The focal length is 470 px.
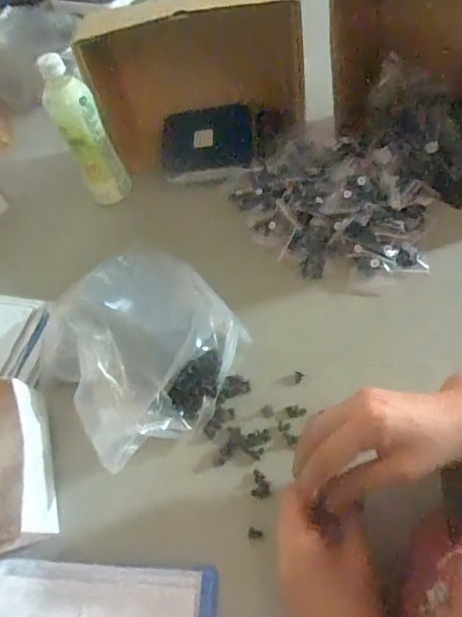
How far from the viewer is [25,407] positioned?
474 millimetres

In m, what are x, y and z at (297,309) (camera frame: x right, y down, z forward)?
(0.080, 0.001, 0.559)

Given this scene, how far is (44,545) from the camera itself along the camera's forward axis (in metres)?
0.450

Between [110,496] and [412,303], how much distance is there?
39.5cm

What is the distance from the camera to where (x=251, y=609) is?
1.304 feet

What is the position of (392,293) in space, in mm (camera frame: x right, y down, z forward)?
(192, -18, 554)

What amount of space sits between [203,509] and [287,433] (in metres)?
0.111

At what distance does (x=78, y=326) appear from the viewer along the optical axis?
1.646 feet

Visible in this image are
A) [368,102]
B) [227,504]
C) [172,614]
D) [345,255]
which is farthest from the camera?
[368,102]

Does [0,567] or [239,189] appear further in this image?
[239,189]

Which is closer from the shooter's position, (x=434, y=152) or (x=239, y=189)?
(x=434, y=152)

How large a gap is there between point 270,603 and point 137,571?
0.123m

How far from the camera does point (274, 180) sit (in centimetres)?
65.4

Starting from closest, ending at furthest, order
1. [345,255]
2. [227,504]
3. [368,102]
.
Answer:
[227,504] → [345,255] → [368,102]

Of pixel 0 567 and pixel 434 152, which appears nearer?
pixel 0 567

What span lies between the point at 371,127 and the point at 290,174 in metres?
0.143

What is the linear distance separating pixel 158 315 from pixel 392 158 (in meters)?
0.375

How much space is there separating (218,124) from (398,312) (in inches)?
16.10

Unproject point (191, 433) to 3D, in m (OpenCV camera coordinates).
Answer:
(-0.041, 0.127, 0.477)

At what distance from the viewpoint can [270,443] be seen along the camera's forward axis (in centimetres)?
47.5

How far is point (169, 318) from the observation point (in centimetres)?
50.1

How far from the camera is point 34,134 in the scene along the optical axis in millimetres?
980

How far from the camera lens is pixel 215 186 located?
69.6 cm
